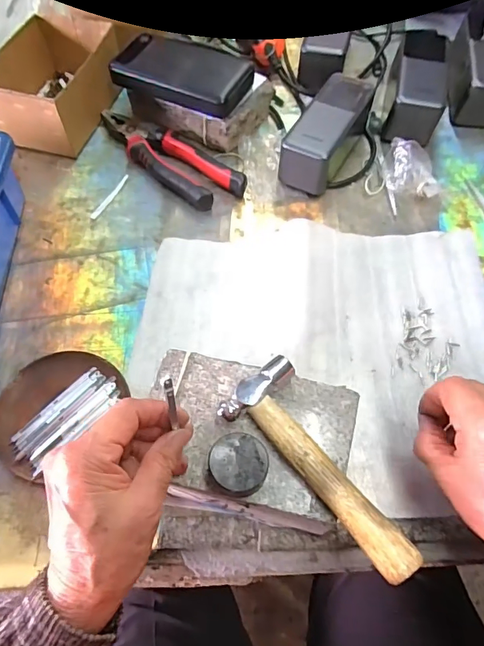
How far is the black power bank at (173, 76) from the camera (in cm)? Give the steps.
Edges: (121, 52), (246, 93)
Physical span ≈ 15.0 cm
Span in the image = sqrt((246 - 121)^2 + (93 - 52)^2) = 132 px
Focal length ≈ 440 px
Distance from the camera = focal length * physical span / span in the image = 440 * 15.0 / 132 = 50.0 cm
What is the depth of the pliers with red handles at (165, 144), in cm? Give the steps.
Edges: (101, 114), (241, 199)
Physical span ≈ 19.0 cm
Span in the image = sqrt((241 - 101)^2 + (199 - 114)^2) = 164 px
Distance from the camera = focal length * physical span / span in the image = 440 * 19.0 / 164 = 51.0 cm
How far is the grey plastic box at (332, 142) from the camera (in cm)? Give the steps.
Edges: (360, 79), (290, 187)
Physical span ≈ 14.1 cm
Span in the image = sqrt((360 - 290)^2 + (187 - 79)^2) = 129 px
Distance from the camera = focal length * physical span / span in the image = 440 * 14.1 / 129 = 48.1 cm
